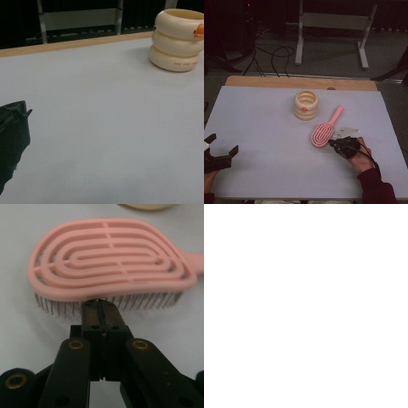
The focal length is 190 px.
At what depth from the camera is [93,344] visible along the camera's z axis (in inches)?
2.99

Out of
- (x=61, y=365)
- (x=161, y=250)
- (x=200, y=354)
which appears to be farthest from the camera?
(x=200, y=354)

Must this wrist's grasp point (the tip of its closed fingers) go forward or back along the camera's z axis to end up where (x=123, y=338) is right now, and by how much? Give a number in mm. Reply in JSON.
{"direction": "back", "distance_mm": 36}

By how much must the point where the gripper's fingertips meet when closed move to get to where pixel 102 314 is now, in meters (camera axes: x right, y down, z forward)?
(0.005, -0.002, -0.023)

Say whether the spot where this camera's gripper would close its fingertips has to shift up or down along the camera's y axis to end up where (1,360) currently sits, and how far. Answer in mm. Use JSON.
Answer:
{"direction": "down", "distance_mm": 29}

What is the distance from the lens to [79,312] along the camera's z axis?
11.9 cm

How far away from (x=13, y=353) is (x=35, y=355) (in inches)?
0.58

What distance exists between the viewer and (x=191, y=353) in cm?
14.3

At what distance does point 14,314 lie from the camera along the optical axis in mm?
126

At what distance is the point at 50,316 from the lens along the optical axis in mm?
131

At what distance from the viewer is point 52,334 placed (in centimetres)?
12.6

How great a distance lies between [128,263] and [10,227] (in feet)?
0.392

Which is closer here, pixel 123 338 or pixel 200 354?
pixel 123 338

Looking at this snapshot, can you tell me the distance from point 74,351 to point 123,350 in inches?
0.78

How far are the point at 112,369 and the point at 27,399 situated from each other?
0.122ft

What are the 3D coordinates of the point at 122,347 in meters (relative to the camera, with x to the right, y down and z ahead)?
(0.008, 0.017, 0.076)

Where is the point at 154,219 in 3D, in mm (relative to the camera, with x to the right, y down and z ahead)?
(53, -89, 199)

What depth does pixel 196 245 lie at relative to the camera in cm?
19.4

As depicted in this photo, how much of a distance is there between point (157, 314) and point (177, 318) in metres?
0.016

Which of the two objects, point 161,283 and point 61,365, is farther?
point 161,283

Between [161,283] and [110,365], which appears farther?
[161,283]

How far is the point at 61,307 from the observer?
0.398ft

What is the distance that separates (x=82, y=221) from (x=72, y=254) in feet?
0.101

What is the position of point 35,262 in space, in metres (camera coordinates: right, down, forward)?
(-0.036, -0.024, 0.097)

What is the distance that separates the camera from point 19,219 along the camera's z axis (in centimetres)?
16.3

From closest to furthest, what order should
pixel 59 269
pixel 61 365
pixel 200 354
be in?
pixel 61 365
pixel 59 269
pixel 200 354

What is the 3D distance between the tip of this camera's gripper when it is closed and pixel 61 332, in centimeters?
3.0
